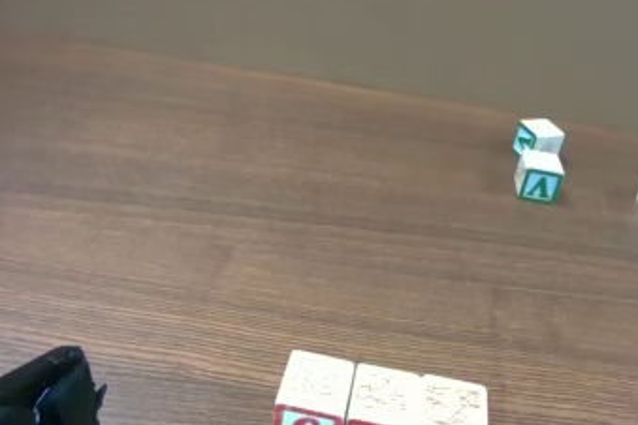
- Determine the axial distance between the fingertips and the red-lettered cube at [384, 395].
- 12.1 cm.
